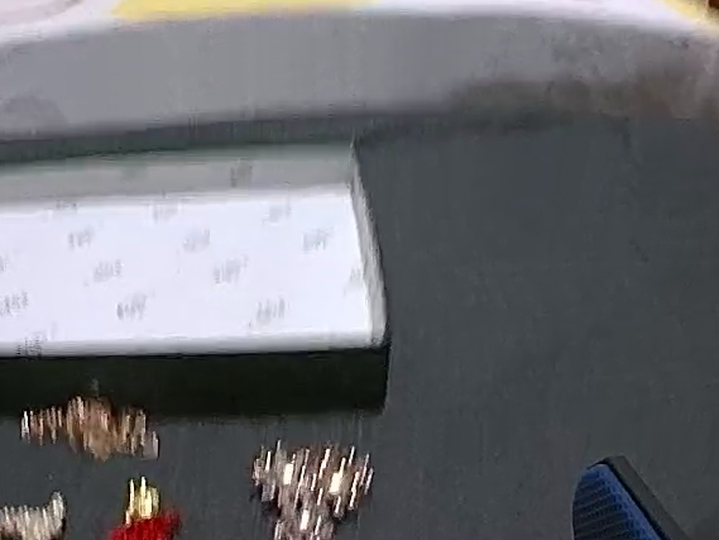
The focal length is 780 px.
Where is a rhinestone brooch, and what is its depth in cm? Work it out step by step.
Pixel: (312, 486)
Endpoints: (262, 504), (364, 498)
Apparent size = √((364 − 262)² + (504 − 498)²) = 102 px
Actual size ≈ 4.1 cm
Depth = focal length × actual size / apparent size = 780 × 4.1 / 102 = 31.4 cm
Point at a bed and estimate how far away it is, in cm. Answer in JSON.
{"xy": [120, 17], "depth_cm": 69.9}
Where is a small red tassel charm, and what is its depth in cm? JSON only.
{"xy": [144, 527], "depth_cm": 28.5}
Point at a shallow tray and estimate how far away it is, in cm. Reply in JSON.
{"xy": [70, 359], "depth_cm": 33.9}
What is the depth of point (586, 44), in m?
0.635
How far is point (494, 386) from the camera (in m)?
0.347
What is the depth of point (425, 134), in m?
0.605
